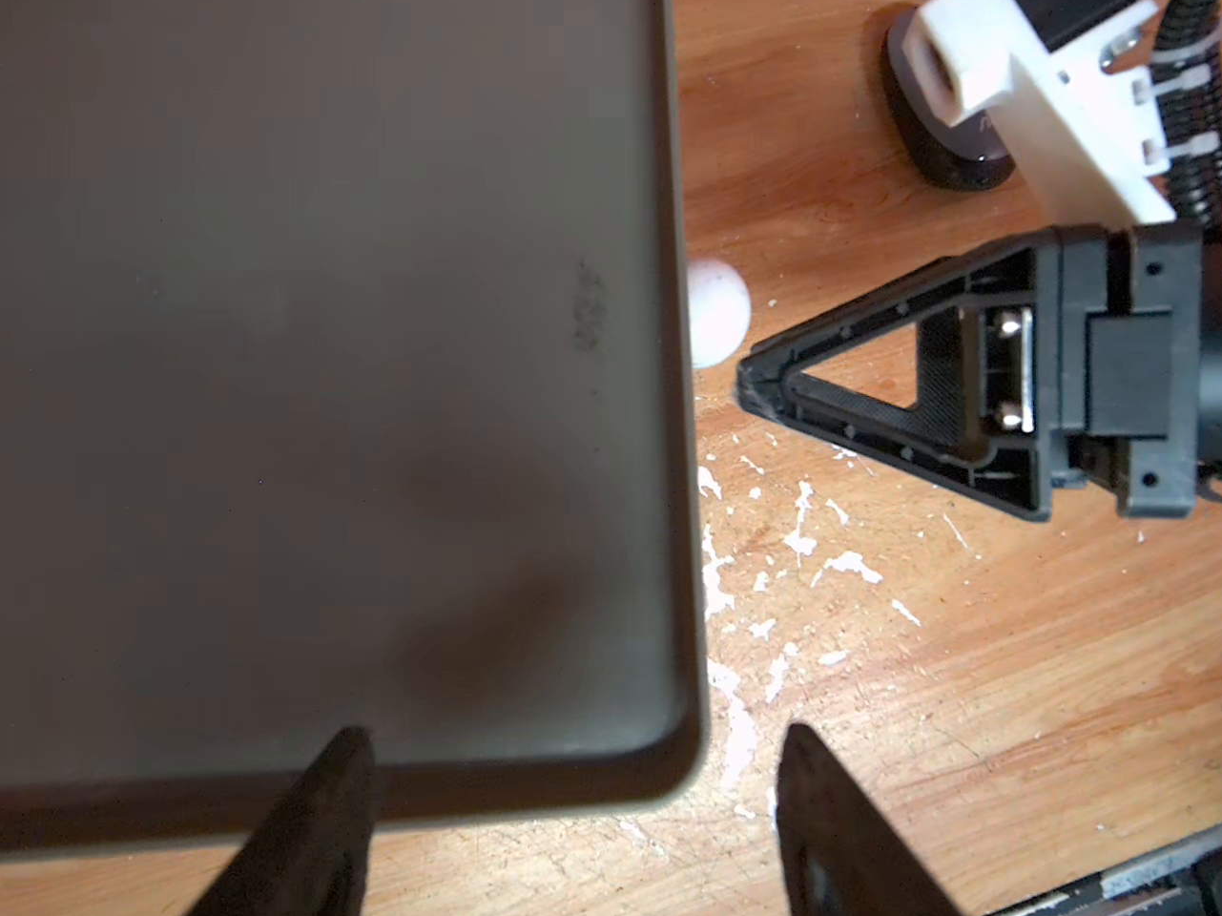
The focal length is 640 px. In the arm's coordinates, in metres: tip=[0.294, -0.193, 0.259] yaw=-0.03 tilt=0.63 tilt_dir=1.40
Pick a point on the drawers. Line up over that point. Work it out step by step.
Drawers: pixel (143, 290)
Spot straight below the gripper: (554, 691)
Error right in the picture: about -0.082 m
Error up in the picture: about 0.075 m
Picture right, in the arm's axes = (cos(yaw), sin(yaw)) = (cos(-0.03), sin(-0.03)) = (1.000, -0.030)
Picture up, in the arm's axes = (-sin(yaw), cos(yaw)) = (0.030, 1.000)
Move = error right * picture right + error up * picture up = -0.082 * (1.000, -0.030) + 0.075 * (0.030, 1.000) = (-0.080, 0.077) m
Goal = tip + move = (0.294, -0.193) + (-0.080, 0.077) = (0.214, -0.116) m
Length of the move = sqrt((-0.080)^2 + 0.077^2) = 0.111 m
Lined up before moving (within 0.02 m)? 0.111 >= 0.02, so no
